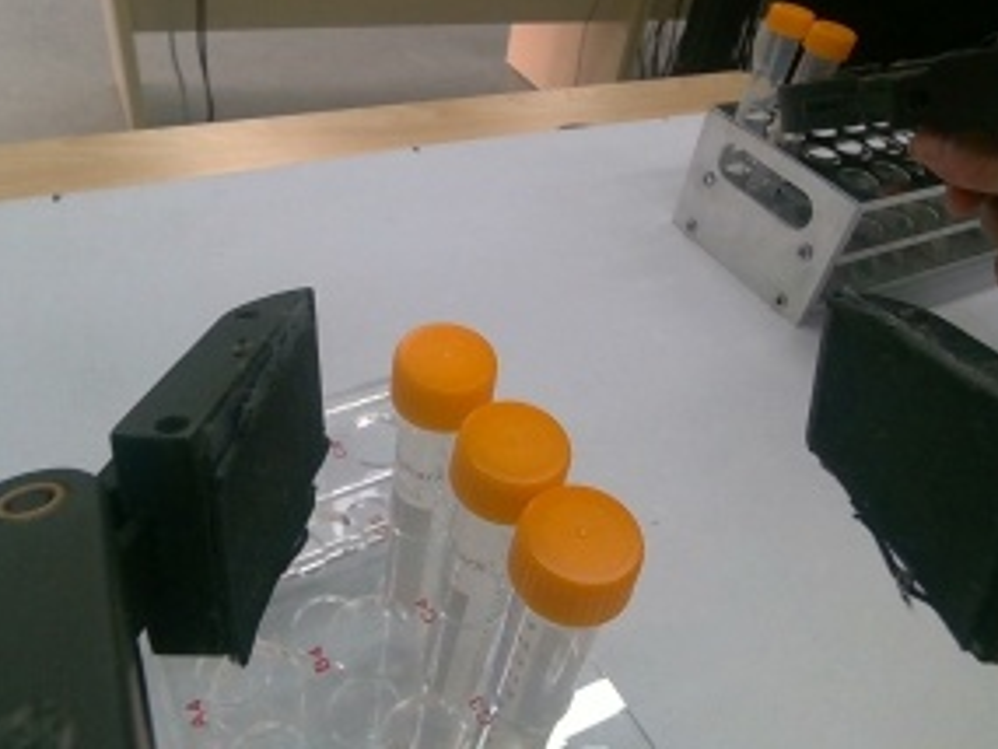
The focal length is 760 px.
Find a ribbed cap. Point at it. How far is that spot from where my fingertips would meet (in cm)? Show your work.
Where the fingertips would meet: at (557, 342), depth ≈ 11.2 cm
Ribbed cap: at (576, 561), depth ≈ 11.8 cm
Ahead = object depth - fingertip depth = 11.8 - 11.2 = 0.6 cm
Right of the fingertips ≈ 0.4 cm
Down from the fingertips ≈ 3.4 cm
Distance = sqrt(ahead^2 + right^2 + down^2) = sqrt(0.6^2 + 0.4^2 + 3.4^2) = 3.5 cm
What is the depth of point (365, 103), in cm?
212.2
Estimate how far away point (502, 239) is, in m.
0.406
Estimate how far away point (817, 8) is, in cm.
139.9
